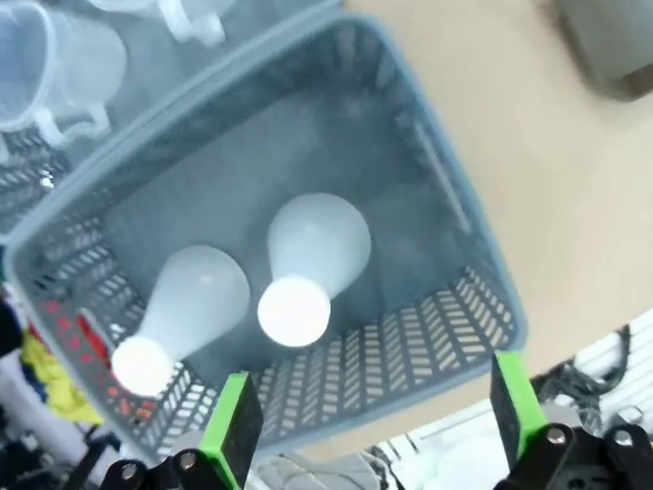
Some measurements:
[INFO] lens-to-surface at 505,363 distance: 11.9 cm
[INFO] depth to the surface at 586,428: 51.3 cm
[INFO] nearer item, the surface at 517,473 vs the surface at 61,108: the surface at 517,473
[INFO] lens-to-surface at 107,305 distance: 34.4 cm
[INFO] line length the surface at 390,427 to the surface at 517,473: 37.0 cm
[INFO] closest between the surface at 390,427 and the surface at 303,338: the surface at 303,338
